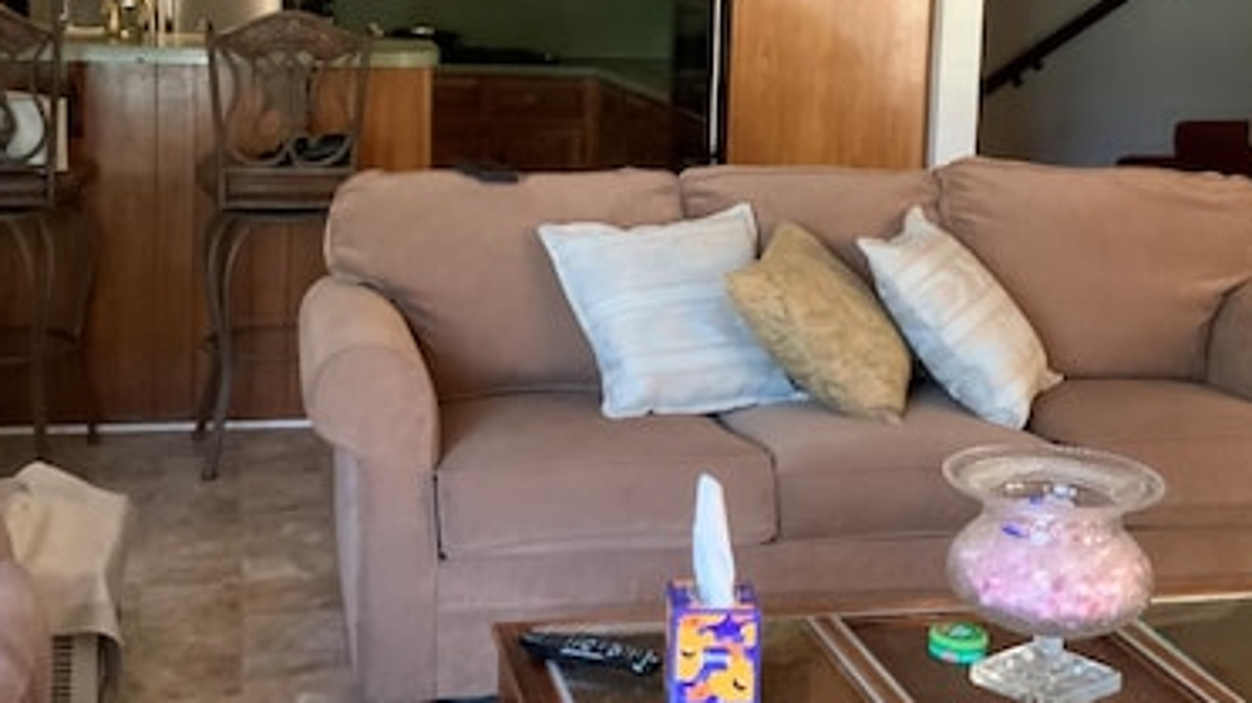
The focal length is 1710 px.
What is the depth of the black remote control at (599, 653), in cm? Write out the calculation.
Edge pixels: (518, 641), (663, 660)
Physical span across the view: about 18.9 cm
Span in pixels = sqrt((663 - 518)^2 + (660 - 641)^2) = 146 px
Distance = focal length * physical span / span in pixels = 1710 * 18.9 / 146 = 221.4 cm
